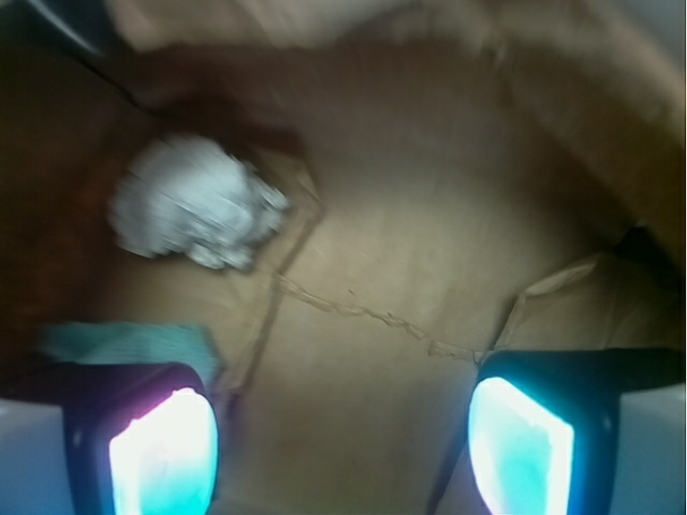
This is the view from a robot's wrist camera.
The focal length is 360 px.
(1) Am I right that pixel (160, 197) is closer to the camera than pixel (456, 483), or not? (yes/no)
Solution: Yes.
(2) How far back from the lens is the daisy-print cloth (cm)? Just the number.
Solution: Not visible.
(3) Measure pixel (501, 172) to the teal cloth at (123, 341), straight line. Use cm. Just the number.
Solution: 18.9
